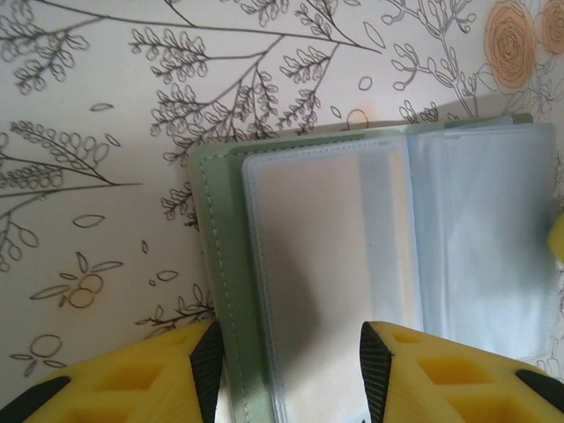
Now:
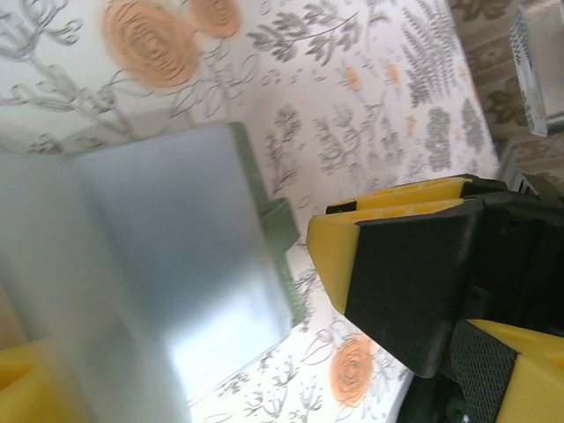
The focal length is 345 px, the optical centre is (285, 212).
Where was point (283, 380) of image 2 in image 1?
hidden
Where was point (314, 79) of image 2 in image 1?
out of view
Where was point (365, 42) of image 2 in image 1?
out of view
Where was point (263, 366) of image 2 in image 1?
hidden
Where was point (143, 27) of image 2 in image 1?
[508, 30]
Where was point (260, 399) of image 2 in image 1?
hidden
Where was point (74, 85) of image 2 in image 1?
[458, 68]
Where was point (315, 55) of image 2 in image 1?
out of view
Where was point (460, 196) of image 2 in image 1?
out of view
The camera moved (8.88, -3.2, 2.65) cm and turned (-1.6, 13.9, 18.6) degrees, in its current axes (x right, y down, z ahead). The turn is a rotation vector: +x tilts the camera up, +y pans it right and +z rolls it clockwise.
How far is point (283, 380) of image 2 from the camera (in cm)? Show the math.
In image 1: hidden, so can't triangulate
Depth by eye ≈ 17.1 cm
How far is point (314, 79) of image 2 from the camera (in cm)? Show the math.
In image 1: out of view, so can't triangulate
Depth by eye ≈ 20.8 cm
